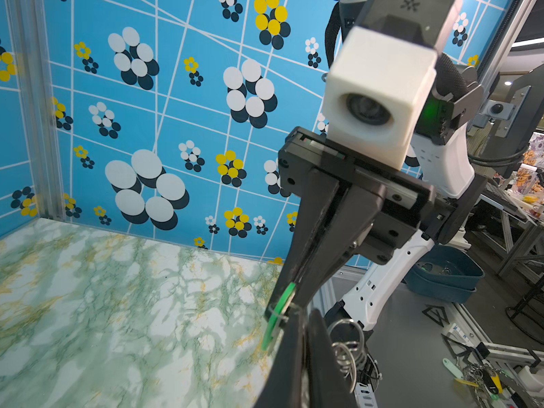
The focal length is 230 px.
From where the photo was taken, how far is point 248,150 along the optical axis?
0.633 meters

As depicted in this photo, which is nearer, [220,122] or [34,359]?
[34,359]

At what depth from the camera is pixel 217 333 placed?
1.672 ft

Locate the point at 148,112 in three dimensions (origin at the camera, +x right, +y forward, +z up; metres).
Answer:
(-0.308, 0.612, 0.220)

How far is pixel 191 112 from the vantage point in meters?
0.602

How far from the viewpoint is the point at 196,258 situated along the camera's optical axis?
670 mm

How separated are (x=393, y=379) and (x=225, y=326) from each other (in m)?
0.383

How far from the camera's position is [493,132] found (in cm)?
54.2

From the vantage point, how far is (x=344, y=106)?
83 millimetres

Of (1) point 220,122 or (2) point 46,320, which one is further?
(1) point 220,122

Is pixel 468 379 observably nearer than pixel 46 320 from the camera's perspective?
No

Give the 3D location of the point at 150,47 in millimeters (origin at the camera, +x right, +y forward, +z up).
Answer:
(-274, 545, 338)

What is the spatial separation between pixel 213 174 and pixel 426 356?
2.356 feet

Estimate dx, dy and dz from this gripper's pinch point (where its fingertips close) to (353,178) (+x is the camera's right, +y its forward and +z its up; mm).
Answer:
(34, 29, 59)

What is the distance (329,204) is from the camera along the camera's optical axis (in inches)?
5.02

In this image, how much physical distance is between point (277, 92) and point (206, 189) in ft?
1.071

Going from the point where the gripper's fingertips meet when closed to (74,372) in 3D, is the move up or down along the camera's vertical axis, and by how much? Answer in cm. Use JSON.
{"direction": "down", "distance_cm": 19.9}

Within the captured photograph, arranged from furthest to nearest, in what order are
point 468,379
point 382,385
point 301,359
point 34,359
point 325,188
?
1. point 468,379
2. point 382,385
3. point 34,359
4. point 325,188
5. point 301,359

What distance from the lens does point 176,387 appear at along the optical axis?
42.3 cm

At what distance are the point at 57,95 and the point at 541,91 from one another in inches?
41.57

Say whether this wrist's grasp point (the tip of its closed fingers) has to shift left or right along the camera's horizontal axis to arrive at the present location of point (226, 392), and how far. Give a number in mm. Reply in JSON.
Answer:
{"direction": "left", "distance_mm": 86}

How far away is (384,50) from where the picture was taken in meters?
0.063

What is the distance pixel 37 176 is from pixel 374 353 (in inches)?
36.71

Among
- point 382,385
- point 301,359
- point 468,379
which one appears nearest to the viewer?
point 301,359

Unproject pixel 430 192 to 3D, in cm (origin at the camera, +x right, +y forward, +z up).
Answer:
(9.6, 12.5, 0.6)

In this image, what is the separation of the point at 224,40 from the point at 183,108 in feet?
0.609

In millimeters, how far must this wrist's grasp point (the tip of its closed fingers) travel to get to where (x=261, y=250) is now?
685
